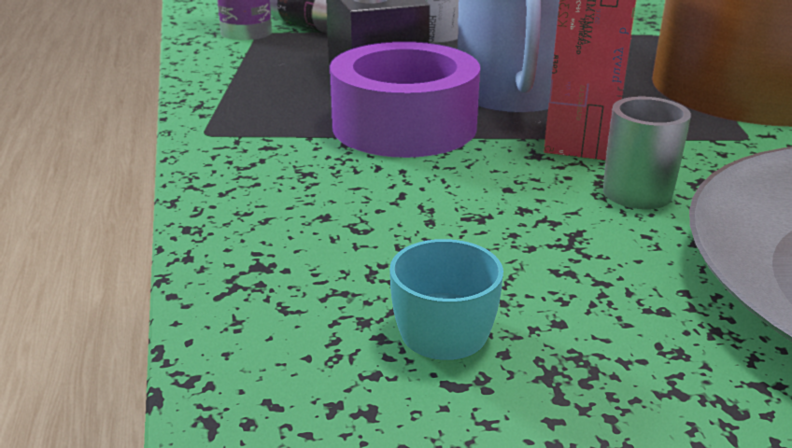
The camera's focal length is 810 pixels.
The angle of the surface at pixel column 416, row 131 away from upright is 0 deg.
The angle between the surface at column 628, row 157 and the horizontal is 89 deg.
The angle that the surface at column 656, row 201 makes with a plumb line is 3 deg.
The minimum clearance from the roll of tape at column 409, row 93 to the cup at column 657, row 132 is 105 millimetres.
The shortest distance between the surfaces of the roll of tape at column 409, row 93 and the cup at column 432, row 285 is 171 millimetres.
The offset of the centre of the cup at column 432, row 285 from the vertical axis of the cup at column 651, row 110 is 196 millimetres.
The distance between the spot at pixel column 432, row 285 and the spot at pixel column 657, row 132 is 173 millimetres.
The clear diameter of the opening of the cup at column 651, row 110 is 38 millimetres.
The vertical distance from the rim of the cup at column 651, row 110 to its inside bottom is 54 millimetres.
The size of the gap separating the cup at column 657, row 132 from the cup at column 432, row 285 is 147 millimetres.
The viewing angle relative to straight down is 60 deg.
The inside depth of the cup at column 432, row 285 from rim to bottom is 29 millimetres.
